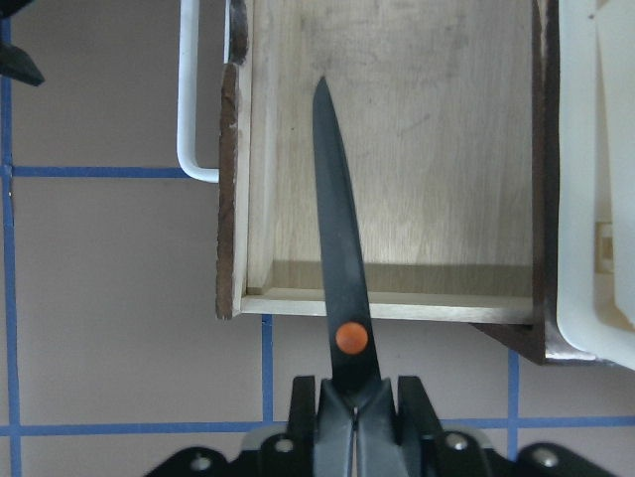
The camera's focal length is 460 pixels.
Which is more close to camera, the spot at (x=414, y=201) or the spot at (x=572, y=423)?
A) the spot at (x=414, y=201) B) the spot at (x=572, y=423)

A)

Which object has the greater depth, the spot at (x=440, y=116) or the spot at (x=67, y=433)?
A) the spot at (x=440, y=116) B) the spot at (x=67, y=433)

B)

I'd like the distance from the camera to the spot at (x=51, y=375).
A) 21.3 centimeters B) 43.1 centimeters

B)

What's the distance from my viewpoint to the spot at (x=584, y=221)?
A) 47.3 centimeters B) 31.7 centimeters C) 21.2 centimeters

C)

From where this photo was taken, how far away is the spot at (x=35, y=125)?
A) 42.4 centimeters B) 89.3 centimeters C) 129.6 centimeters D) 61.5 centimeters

A)

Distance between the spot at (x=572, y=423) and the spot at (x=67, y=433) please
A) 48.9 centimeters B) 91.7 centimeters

A)

